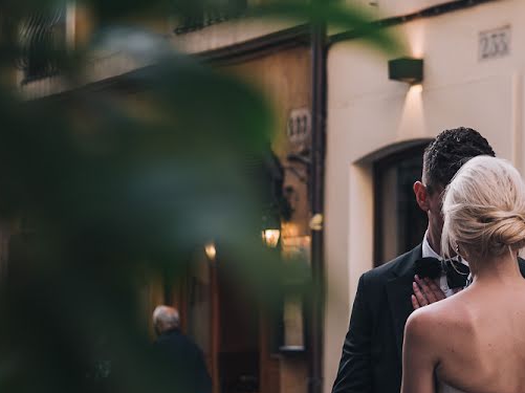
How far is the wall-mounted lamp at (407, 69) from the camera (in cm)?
1087.5
